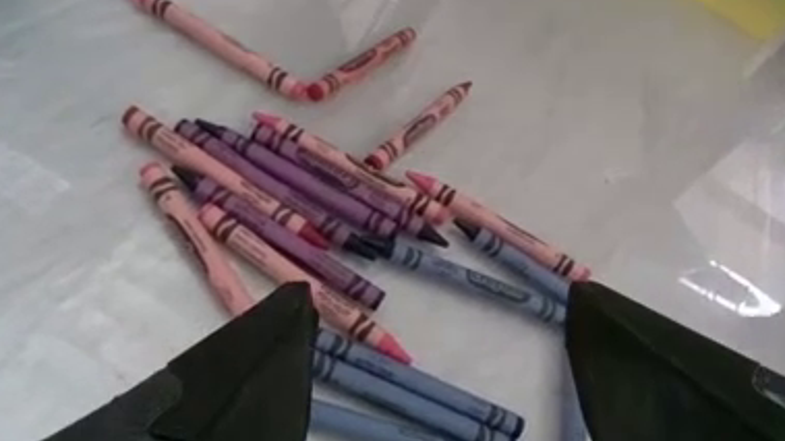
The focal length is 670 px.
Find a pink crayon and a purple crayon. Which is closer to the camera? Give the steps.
Pink crayon: at (222, 46), depth ≈ 30.0 cm
Purple crayon: at (338, 276), depth ≈ 24.4 cm
Compare the depths: 24.4 < 30.0
Answer: purple crayon
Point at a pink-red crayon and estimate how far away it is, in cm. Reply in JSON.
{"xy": [406, 137], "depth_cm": 30.7}
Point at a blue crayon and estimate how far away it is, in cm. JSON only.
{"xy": [402, 439], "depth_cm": 21.9}
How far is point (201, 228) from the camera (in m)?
0.240
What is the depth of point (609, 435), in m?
0.090
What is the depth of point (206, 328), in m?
0.225
